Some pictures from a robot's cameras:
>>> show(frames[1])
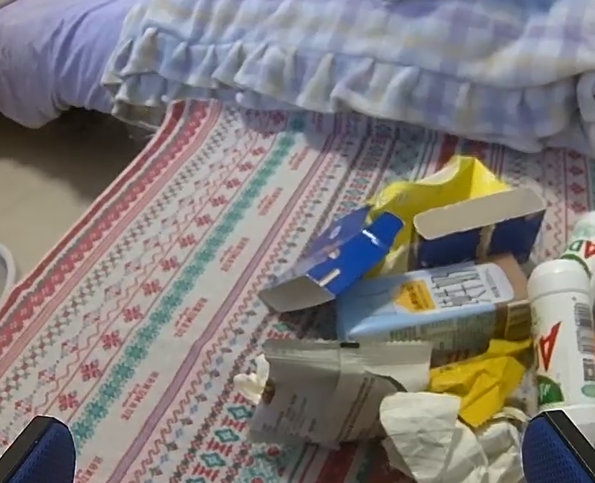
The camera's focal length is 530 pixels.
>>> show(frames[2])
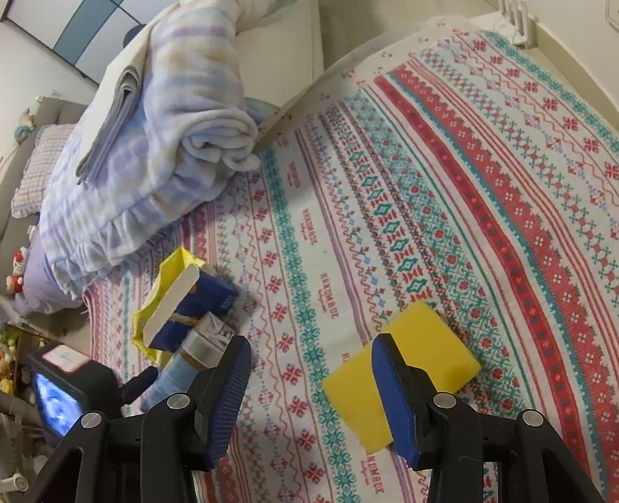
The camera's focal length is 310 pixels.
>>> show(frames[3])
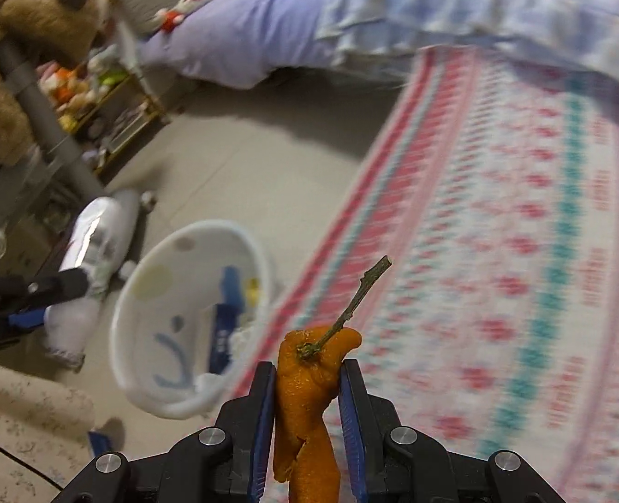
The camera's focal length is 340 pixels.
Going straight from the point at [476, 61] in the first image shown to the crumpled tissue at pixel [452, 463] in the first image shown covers 36 cm.
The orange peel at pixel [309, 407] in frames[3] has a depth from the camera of 9 cm.
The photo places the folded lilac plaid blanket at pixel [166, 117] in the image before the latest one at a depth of 25 cm.
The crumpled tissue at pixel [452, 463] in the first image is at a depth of 23 cm.
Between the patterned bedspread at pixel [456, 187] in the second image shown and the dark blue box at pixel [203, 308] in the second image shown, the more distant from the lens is the dark blue box.
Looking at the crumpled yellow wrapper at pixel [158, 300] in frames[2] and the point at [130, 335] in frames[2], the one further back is the point at [130, 335] in frames[2].
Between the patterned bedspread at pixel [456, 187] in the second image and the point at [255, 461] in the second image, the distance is 29 cm.
